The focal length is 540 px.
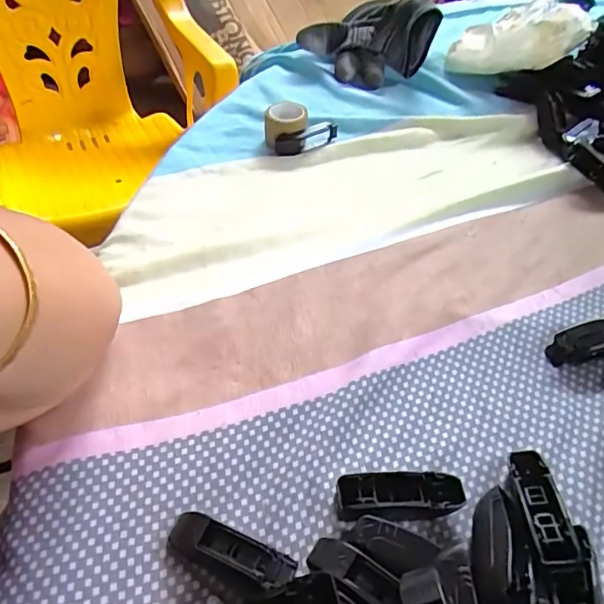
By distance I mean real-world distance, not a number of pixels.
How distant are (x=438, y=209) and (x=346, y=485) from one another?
0.716 ft

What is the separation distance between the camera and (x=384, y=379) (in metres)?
0.29

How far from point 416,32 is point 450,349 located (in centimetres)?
32.9

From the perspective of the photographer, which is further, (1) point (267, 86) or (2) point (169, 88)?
(2) point (169, 88)

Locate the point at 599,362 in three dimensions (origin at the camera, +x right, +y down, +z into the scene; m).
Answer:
(0.169, 0.034, 0.313)

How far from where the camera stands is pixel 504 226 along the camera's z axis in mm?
381

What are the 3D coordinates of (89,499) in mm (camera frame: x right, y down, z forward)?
(-97, 90, 244)

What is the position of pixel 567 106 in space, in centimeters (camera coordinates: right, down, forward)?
(23.6, -17.4, 48.5)

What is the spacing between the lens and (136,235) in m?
0.37

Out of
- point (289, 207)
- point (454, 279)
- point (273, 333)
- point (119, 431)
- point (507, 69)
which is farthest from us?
point (507, 69)

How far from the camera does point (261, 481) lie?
257mm

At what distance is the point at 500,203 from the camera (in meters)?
0.39

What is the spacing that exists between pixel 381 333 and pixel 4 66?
4.610 ft

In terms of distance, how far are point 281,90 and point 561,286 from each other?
0.32 metres

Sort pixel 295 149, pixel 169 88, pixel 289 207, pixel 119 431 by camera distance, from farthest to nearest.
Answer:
pixel 169 88 > pixel 295 149 > pixel 289 207 > pixel 119 431

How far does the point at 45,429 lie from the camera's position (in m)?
0.27

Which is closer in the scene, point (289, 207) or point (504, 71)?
point (289, 207)

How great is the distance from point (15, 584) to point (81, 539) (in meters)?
0.03

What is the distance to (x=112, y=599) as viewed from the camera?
0.22 meters

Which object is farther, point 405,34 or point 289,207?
point 405,34

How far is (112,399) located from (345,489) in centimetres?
12.7

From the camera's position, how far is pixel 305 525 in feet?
0.80

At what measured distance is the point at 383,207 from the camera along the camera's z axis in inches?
15.21
